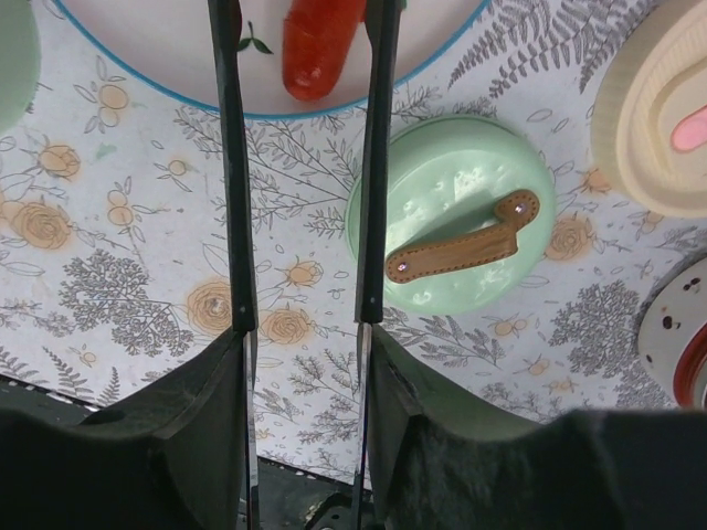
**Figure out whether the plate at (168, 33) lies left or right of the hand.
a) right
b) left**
b)

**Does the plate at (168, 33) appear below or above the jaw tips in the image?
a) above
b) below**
a)

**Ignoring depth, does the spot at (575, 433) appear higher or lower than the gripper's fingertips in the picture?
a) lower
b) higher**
a)

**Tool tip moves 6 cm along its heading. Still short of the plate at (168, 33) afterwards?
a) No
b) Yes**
b)

